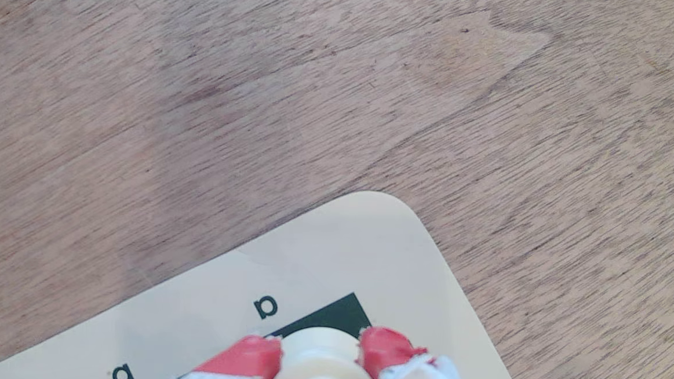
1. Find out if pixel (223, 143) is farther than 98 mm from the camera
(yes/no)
Yes.
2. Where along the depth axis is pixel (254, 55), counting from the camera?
187 mm.
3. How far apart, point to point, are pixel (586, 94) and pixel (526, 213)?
40 mm.
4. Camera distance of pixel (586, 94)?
182 mm.
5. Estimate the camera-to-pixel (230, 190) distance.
173 mm.
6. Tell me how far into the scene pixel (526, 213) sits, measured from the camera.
170 mm.
